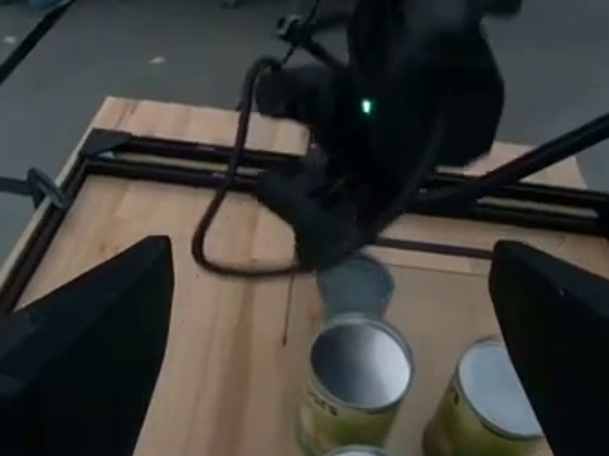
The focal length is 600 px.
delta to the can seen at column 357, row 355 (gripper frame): 1.2 inches right, 7.3 inches down, 8.6 inches forward
